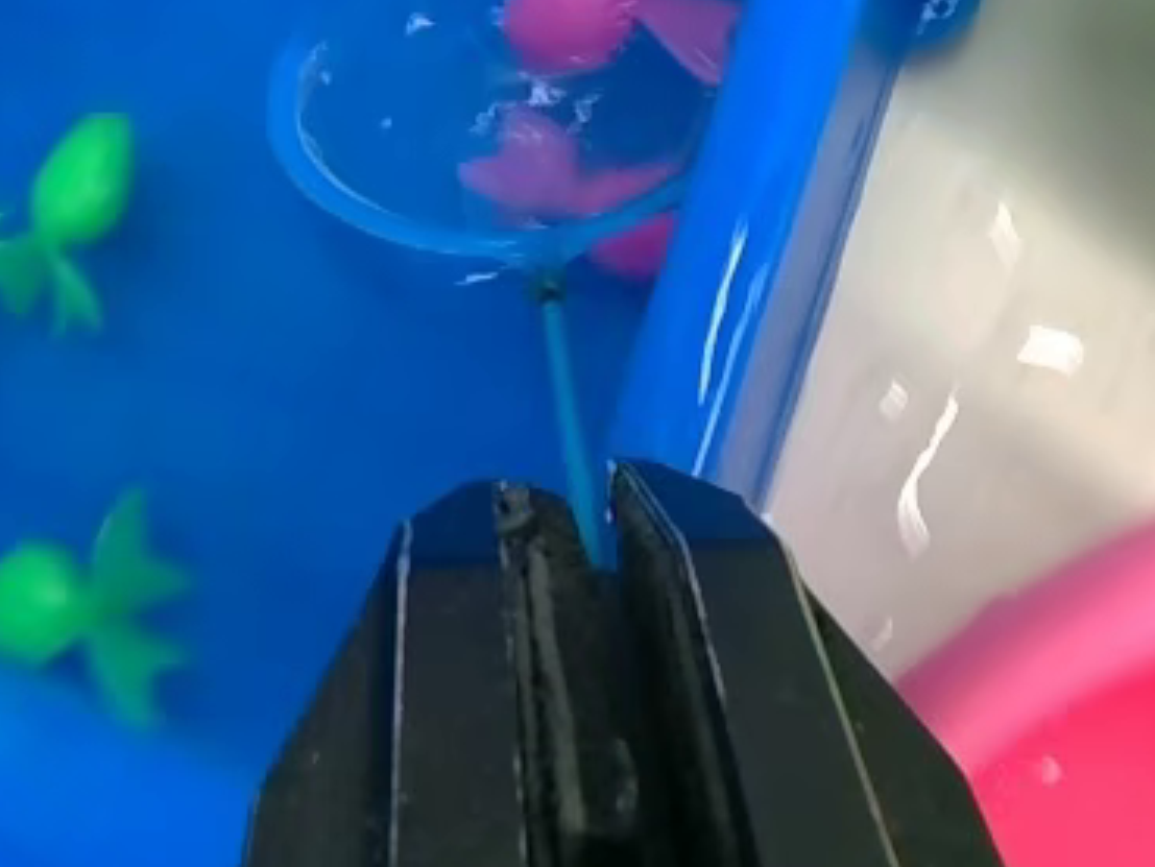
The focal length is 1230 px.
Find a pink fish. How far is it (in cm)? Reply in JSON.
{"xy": [574, 7], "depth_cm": 17.9}
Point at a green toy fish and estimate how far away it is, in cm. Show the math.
Position in the image: (48, 602)
Opposite edges: (66, 651), (143, 501)
Size in the image = √((143 − 66)² + (651 − 501)²) = 169 px
Real size ≈ 2.6 cm
Depth = focal length × real size / size in the image = 1230 × 2.6 / 169 = 18.9 cm
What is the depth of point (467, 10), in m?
0.189
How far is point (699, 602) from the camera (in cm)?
6.8
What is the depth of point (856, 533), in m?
0.185
